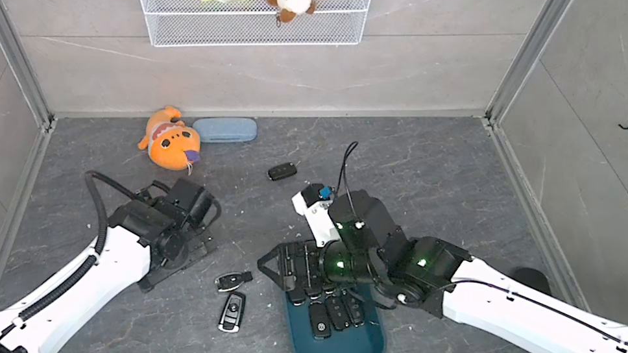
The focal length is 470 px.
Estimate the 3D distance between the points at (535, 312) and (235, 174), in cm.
72.9
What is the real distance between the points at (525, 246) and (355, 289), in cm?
38.8
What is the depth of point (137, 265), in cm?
55.0
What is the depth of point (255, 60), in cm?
114.8
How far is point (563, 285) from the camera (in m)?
0.98
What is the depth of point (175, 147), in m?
1.06
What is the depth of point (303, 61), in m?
1.15
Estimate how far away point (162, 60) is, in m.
1.15
